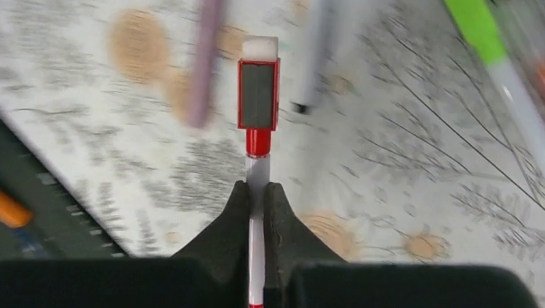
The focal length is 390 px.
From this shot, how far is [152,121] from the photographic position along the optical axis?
0.729ft

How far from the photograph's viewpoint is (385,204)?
19.4 cm

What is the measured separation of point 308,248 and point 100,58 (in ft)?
0.620

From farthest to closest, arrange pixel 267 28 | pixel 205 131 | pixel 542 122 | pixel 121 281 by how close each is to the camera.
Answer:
1. pixel 205 131
2. pixel 267 28
3. pixel 542 122
4. pixel 121 281

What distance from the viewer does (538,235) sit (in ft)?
0.577

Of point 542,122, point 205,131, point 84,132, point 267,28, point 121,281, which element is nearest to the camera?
point 121,281

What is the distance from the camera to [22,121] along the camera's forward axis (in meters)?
0.256

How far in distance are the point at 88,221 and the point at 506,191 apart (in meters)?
0.248

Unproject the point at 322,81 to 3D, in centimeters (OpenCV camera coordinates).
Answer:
(2.3, -3.5, 18.5)

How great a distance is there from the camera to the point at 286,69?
0.188 meters

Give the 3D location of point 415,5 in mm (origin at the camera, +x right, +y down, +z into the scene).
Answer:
(60, -62, 163)

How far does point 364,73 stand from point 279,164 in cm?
6.3

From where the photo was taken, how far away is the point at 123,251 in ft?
0.862

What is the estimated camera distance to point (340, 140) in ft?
0.627

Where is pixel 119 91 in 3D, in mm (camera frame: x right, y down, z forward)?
(-90, -37, 224)

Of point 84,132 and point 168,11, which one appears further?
point 84,132

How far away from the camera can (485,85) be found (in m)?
0.164

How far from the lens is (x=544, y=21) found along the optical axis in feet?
0.477

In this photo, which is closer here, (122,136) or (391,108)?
(391,108)

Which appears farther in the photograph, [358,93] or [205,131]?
[205,131]

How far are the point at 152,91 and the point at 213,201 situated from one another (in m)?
0.071

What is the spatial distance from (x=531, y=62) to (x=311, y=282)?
15.8 cm

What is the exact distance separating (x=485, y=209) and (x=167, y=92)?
17.0cm
